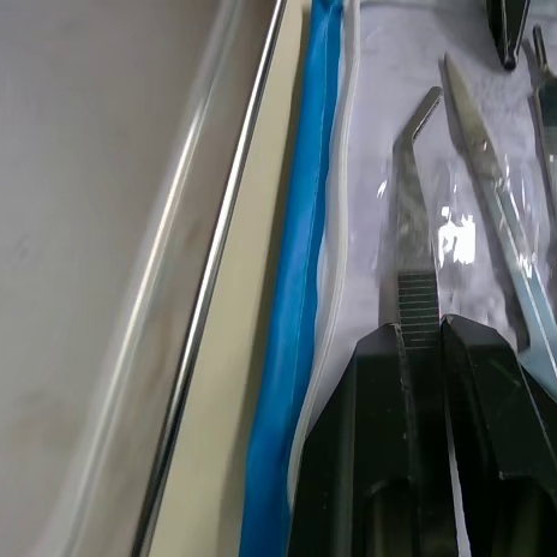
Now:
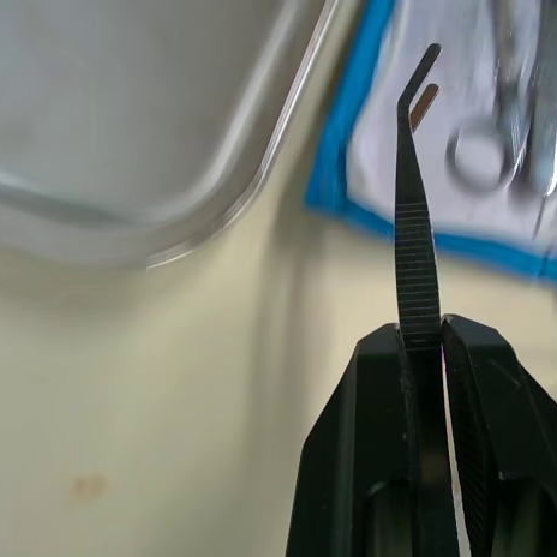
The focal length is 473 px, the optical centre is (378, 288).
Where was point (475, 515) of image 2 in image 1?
on the gripper
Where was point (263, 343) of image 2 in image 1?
out of view
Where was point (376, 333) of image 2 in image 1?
on the gripper
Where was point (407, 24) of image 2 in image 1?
[356, 160]
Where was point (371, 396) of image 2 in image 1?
on the gripper
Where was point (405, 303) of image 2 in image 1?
on the gripper
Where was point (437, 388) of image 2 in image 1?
on the gripper
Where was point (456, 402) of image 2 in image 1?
on the gripper
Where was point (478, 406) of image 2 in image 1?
on the gripper
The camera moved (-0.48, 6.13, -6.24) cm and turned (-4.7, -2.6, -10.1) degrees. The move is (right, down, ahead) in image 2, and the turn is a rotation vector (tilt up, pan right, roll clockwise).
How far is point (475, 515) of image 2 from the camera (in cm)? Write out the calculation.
Same point in image 1: it moves with the camera, so can't triangulate
Depth: about 6.7 cm
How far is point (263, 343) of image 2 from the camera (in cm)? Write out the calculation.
Same point in image 1: out of view, so can't triangulate
Depth: about 15.9 cm
